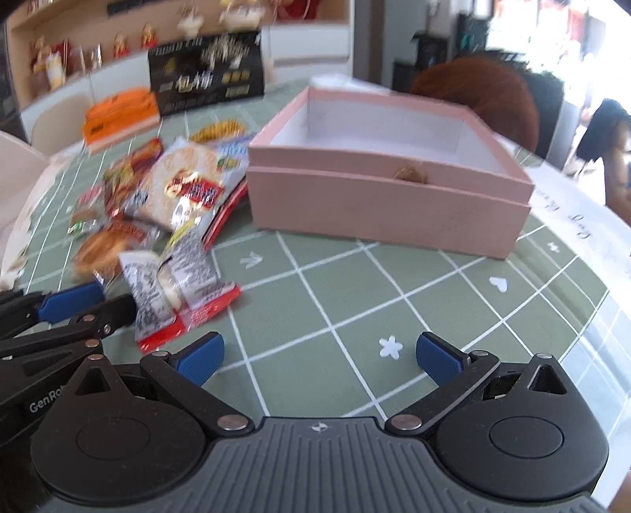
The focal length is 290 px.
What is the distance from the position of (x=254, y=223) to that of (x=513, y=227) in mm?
193

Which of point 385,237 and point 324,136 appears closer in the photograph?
point 385,237

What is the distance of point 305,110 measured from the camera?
298 millimetres

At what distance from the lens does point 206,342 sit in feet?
0.37

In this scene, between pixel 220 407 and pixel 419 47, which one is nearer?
pixel 220 407

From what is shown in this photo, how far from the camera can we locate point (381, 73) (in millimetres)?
2614

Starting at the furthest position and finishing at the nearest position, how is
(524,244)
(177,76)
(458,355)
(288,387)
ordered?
(177,76)
(524,244)
(288,387)
(458,355)

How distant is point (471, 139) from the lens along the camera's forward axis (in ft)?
0.90

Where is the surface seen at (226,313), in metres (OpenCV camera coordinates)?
(-0.055, 0.028, 0.168)

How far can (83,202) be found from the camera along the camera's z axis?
0.26 metres

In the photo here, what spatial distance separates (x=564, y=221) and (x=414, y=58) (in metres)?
2.65

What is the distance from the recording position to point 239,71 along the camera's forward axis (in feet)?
1.59

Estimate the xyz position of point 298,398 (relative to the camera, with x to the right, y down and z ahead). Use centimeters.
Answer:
(-1.0, 6.4, 13.4)

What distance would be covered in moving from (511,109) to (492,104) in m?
0.07

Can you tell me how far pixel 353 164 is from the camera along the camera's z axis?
0.562 feet

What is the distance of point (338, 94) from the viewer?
30.1 centimetres

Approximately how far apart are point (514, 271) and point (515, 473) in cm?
19.5
